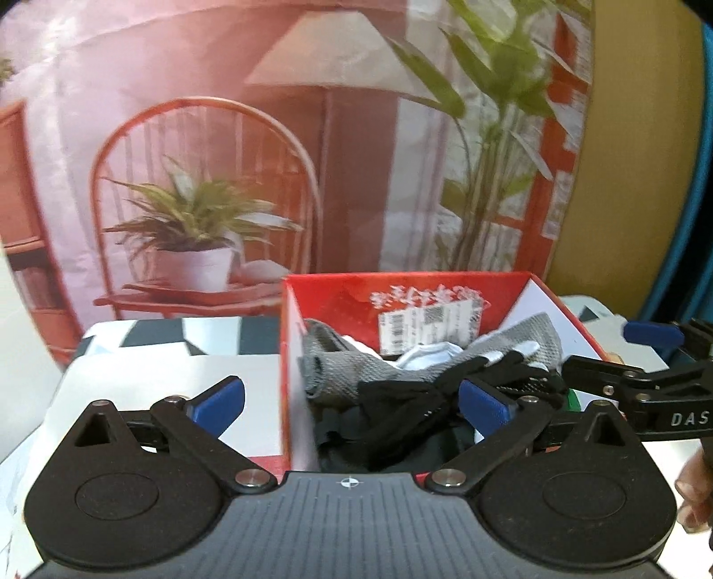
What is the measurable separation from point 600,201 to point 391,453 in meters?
0.680

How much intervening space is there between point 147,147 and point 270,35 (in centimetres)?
26.3

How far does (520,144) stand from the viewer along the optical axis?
19.50 inches

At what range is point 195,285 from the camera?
1.851 feet

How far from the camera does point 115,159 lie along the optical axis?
42.8 centimetres

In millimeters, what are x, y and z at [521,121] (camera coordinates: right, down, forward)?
(303, -309, 470)

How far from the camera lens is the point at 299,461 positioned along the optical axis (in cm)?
18.5

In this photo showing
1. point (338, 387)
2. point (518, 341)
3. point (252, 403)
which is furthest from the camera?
point (252, 403)

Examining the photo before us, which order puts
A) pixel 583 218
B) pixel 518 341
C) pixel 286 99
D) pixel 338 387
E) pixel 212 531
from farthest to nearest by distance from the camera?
1. pixel 583 218
2. pixel 286 99
3. pixel 518 341
4. pixel 338 387
5. pixel 212 531

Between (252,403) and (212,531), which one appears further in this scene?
(252,403)

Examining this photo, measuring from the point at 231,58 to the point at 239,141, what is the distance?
13.8 centimetres

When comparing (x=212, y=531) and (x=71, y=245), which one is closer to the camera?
(x=212, y=531)

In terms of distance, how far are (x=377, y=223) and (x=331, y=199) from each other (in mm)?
92

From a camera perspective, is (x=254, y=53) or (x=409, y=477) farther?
(x=254, y=53)

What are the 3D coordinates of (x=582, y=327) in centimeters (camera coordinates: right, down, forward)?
(24.9, 3.2, 29.2)

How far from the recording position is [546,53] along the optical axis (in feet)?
1.282

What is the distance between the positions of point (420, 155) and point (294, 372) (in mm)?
414

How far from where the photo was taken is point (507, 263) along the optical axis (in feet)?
2.089

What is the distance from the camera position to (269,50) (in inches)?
14.81

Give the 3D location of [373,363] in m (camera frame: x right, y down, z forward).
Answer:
(0.022, 0.061, 0.302)

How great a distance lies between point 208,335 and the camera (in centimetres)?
44.6

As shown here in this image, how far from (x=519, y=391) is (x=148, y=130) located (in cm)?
60.1

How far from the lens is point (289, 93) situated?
420 millimetres
